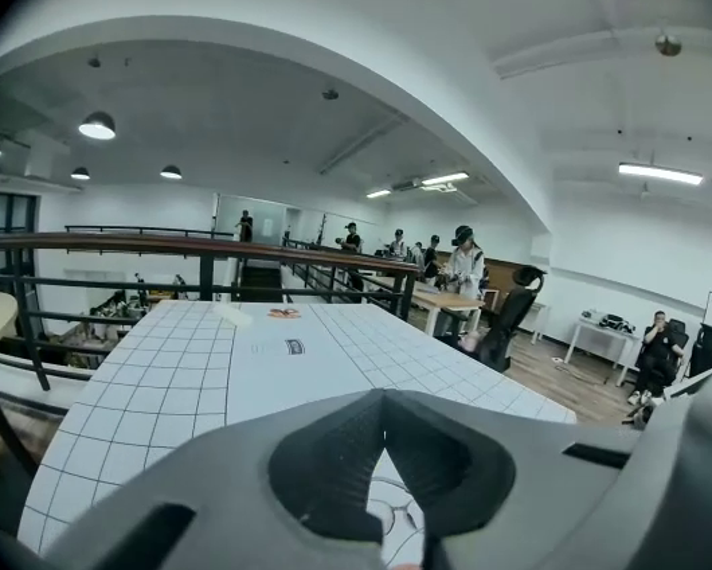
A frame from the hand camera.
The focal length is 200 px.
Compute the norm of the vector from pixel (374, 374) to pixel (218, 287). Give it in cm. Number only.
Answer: 86.9
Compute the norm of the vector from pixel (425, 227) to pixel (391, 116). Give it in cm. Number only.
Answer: 346.5
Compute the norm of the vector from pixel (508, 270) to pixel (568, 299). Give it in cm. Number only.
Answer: 137.2
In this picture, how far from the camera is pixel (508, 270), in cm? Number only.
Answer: 359.9
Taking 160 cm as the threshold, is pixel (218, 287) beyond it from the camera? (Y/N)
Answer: N
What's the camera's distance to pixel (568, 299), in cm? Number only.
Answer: 244.5
